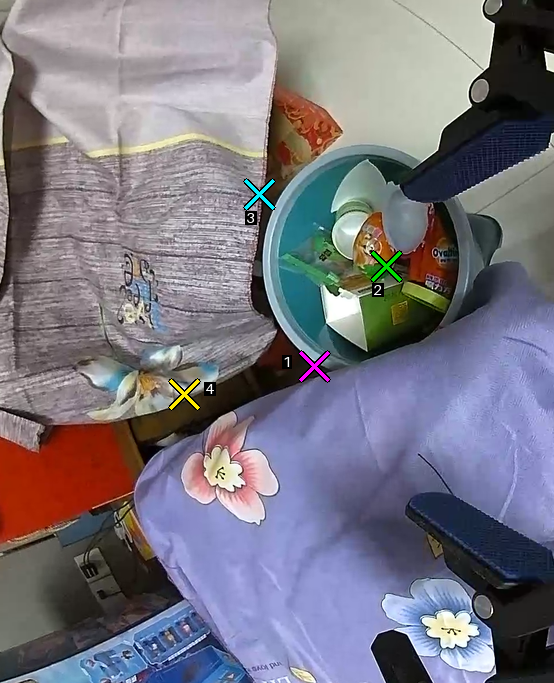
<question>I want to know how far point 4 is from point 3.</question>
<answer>14.5 in</answer>
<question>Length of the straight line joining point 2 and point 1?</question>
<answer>23.4 in</answer>
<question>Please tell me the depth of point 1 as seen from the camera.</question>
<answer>36.0 in</answer>
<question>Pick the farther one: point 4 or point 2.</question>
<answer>point 4</answer>
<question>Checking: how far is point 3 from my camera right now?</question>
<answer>17.1 in</answer>
